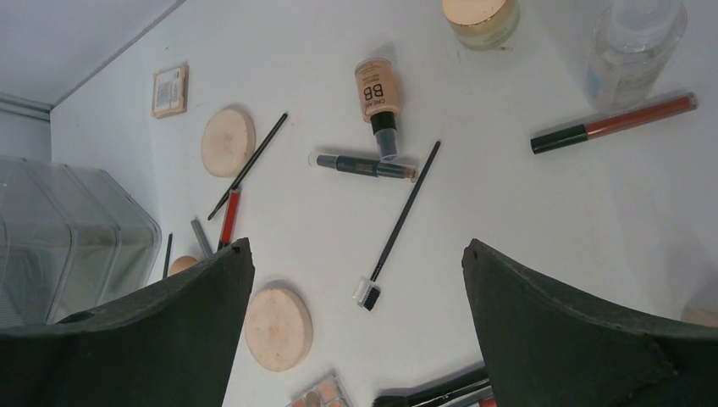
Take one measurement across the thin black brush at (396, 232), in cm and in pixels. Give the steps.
Actual size ≈ 15.3 cm
Endpoints: (361, 305), (431, 164)
Size in the image = √((431 − 361)² + (305 − 164)²) = 157 px
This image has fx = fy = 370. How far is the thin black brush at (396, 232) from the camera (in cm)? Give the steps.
Distance = focal length × actual size ÷ size in the image = 370 × 15.3 ÷ 157 = 36.1 cm
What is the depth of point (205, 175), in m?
0.495
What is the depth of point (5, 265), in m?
0.408
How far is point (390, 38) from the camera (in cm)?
37.1
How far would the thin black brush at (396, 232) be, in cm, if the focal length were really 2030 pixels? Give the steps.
Distance = focal length × actual size ÷ size in the image = 2030 × 15.3 ÷ 157 = 197.8 cm
